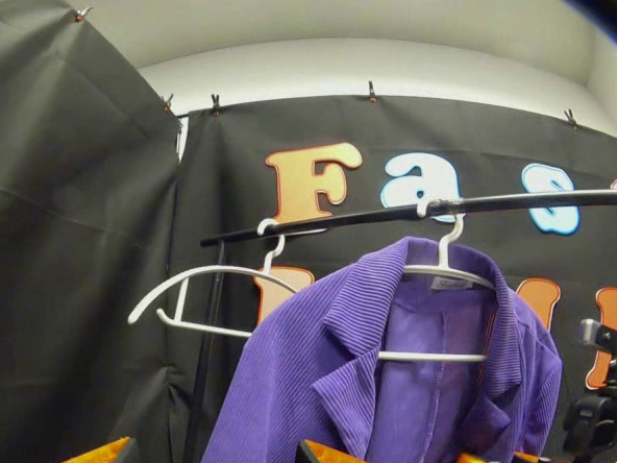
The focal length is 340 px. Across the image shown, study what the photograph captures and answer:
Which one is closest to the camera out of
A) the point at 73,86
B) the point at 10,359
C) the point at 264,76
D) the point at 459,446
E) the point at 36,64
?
the point at 459,446

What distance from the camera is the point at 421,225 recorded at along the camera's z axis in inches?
34.35

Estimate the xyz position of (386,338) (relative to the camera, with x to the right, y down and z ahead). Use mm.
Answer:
(83, 117, 317)

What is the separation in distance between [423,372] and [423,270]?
11.9 cm

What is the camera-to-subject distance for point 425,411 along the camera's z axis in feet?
0.954

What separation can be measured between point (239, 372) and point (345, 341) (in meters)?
0.094

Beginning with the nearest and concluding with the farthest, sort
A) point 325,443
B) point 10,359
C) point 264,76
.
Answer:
point 325,443
point 10,359
point 264,76

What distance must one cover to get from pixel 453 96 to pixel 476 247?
0.665 meters

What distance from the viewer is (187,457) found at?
42.7 centimetres

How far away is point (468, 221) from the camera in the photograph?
2.769 ft

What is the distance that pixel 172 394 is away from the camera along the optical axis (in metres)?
0.852

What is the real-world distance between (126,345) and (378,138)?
103.3 cm

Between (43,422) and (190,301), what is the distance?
62.9 centimetres

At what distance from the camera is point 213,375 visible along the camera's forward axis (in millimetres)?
892

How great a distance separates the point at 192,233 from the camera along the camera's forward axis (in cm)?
104.3

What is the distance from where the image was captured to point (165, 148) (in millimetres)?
1093

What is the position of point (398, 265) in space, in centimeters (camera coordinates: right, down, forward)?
(8.4, 3.2, 29.8)

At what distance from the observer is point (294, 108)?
46.28 inches

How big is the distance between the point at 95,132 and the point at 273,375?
794 millimetres

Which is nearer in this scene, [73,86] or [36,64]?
[36,64]

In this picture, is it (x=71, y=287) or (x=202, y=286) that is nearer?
(x=71, y=287)

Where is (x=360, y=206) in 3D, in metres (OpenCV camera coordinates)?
(0.148, -0.081, 0.940)
